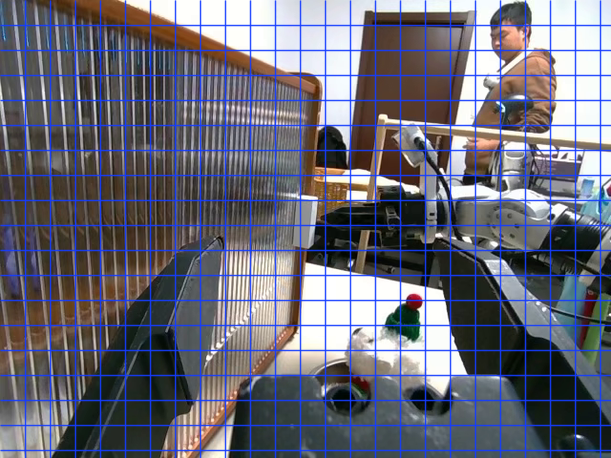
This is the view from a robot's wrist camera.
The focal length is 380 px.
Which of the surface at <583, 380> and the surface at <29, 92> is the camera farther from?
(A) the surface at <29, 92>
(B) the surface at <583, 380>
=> (A)
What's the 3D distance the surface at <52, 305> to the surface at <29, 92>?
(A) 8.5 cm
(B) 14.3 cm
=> (A)
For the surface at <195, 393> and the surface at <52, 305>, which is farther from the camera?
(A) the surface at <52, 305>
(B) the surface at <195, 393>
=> (A)
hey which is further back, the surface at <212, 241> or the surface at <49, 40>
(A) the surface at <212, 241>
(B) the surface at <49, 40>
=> (B)
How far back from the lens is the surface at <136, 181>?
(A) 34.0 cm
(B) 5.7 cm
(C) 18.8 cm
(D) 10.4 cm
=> (C)
